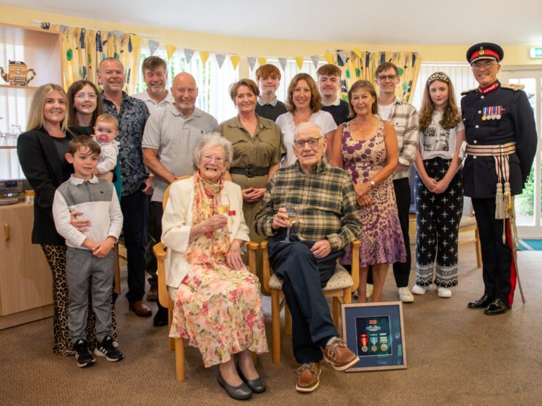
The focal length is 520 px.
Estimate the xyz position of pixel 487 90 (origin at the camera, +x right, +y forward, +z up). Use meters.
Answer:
(1.48, 3.53, 0.77)

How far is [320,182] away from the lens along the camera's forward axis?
288 centimetres

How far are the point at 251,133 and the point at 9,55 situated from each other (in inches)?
113

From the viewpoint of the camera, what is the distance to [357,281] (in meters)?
2.89

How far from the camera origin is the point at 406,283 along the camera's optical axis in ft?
12.8

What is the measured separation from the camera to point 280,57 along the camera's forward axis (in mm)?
6257

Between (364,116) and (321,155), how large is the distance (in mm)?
617

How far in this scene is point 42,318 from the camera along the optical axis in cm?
364

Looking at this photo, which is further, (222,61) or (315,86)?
(222,61)

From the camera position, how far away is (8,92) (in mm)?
3688

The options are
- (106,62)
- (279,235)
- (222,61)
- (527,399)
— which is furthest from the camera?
(222,61)

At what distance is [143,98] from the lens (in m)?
4.15

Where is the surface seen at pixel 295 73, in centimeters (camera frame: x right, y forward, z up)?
(30, 646, 163)

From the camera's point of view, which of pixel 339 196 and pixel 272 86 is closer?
pixel 339 196

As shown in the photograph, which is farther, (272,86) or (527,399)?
(272,86)

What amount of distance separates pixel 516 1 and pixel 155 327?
4.52 meters

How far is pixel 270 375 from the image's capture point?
8.85ft

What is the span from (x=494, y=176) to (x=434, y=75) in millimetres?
866

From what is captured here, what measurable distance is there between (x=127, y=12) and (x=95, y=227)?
3.08 metres

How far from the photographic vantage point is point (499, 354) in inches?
115

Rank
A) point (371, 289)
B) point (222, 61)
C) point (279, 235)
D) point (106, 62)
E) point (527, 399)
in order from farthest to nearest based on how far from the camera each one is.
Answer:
point (222, 61) → point (371, 289) → point (106, 62) → point (279, 235) → point (527, 399)

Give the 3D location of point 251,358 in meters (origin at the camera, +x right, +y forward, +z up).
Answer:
(-0.10, 2.57, -0.78)

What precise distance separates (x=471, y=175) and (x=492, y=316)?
98 centimetres
